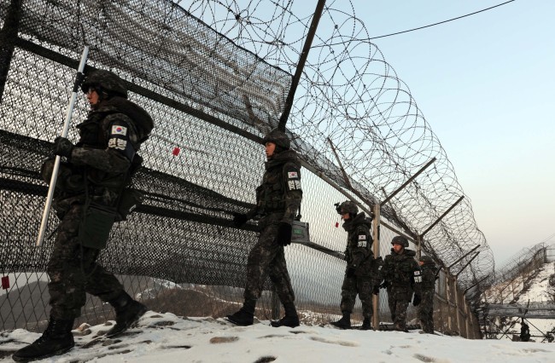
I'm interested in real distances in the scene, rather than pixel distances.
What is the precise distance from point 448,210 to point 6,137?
300 inches

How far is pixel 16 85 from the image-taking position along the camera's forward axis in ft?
10.5

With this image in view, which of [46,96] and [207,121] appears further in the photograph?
[207,121]

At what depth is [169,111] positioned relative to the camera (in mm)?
4109

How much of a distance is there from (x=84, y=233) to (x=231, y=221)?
1.87 meters

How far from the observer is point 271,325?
4047 mm

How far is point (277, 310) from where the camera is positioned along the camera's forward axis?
5145 millimetres

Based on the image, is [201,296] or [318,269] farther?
[318,269]

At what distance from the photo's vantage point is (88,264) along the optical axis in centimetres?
310

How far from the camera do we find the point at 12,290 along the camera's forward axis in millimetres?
3309

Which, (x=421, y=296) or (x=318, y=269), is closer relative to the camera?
(x=318, y=269)

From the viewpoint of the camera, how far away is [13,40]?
123 inches

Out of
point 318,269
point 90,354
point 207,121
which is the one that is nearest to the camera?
point 90,354

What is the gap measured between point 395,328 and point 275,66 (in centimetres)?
434

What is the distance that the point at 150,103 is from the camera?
3.97 metres

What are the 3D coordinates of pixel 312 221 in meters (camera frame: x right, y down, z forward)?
(0.39, 0.45, 5.94)

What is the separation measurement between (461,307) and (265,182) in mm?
12190

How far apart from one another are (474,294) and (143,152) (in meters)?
16.6

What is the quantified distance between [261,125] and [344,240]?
8.65 ft

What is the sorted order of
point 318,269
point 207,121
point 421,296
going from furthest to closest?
point 421,296
point 318,269
point 207,121

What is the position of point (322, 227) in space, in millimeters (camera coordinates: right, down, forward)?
(532, 543, 6230)

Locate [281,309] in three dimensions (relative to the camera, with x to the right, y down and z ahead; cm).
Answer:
(4, 137, 560)

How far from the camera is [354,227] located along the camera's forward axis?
6336 mm
